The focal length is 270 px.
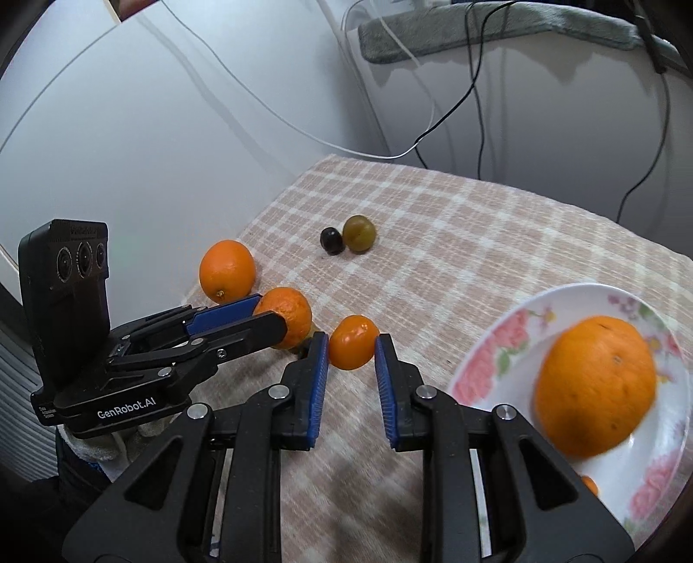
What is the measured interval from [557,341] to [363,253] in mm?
189

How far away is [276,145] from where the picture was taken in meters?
0.376

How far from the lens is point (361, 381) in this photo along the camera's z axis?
180 millimetres

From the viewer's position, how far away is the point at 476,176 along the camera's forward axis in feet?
1.411

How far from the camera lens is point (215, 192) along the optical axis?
339 millimetres

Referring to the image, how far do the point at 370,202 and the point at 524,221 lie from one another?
0.170 meters

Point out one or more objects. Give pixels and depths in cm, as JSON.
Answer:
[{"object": "flowered plate", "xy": [497, 342], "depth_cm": 13.0}, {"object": "small kumquat", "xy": [351, 342], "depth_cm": 12.7}]

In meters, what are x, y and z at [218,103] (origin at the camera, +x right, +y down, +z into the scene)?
(-0.182, -0.238, 0.283)

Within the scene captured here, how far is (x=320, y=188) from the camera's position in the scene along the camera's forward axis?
367 millimetres

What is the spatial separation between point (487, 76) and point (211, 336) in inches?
17.08

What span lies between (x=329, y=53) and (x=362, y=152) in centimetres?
21.8

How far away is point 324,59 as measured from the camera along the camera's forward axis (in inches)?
13.96

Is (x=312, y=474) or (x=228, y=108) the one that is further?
(x=228, y=108)

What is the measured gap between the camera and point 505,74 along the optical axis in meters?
0.239

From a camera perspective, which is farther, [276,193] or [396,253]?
[276,193]

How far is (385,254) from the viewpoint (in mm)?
245

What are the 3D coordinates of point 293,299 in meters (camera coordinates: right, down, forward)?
(-0.033, 0.015, 0.157)

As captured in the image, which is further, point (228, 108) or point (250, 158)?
point (250, 158)
